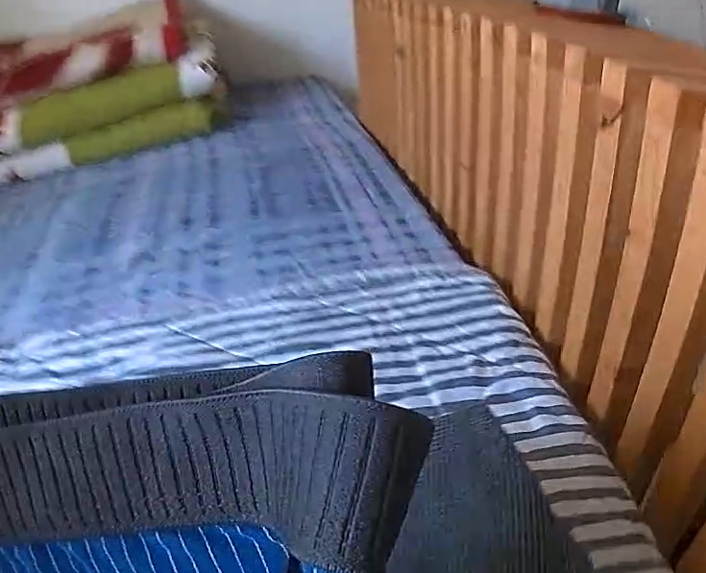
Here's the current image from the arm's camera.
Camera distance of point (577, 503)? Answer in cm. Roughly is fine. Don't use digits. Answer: thirty-five centimetres
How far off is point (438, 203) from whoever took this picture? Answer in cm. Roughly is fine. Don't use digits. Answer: eighty-one centimetres
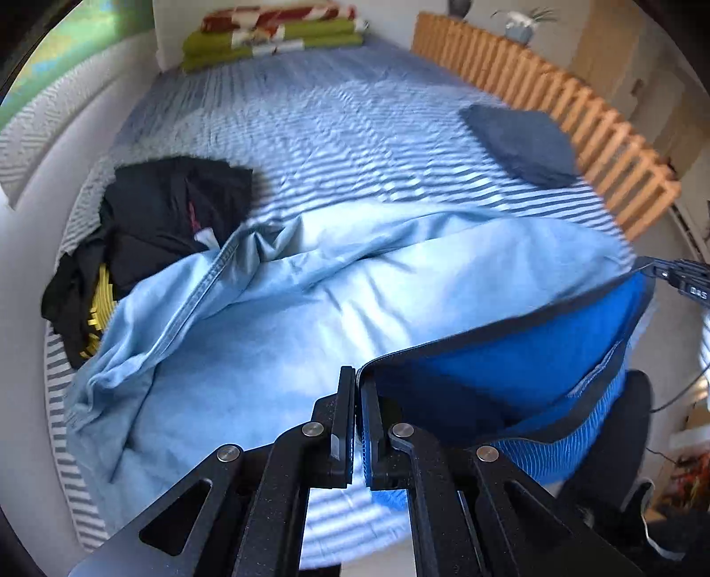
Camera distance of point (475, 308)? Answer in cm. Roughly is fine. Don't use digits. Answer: thirty-two centimetres
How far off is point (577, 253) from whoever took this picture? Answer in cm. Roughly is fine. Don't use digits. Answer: thirty-one centimetres
